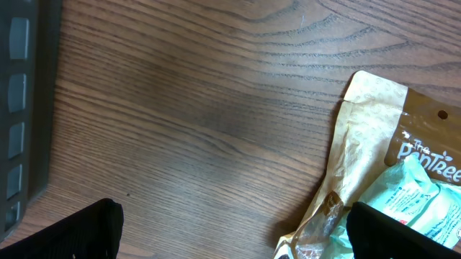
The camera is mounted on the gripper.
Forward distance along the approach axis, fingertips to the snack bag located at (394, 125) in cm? Close to 10.1 cm.
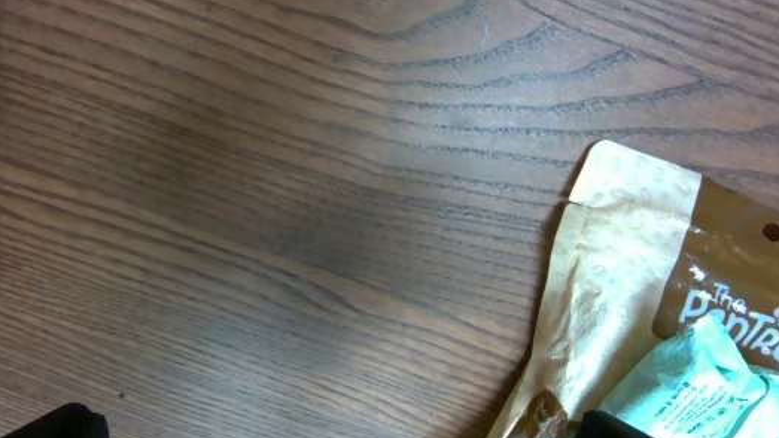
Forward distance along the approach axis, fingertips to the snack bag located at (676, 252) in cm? Close to 10.1 cm.
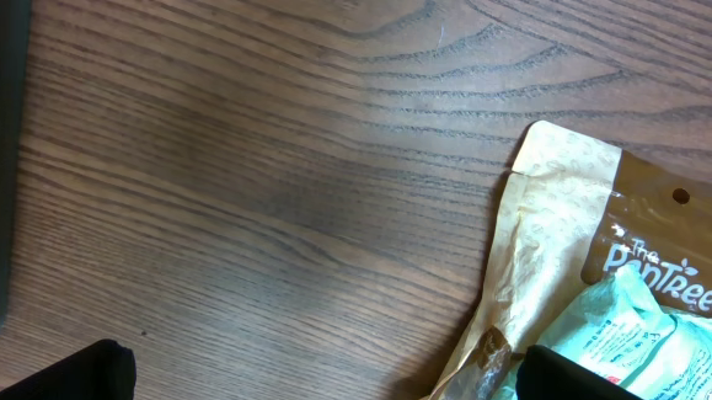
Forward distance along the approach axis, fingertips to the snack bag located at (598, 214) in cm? Close to 10.1 cm.
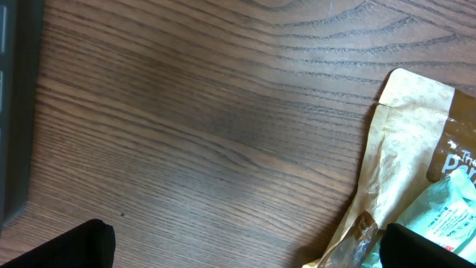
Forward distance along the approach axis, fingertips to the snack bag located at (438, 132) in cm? Close to 10.1 cm.
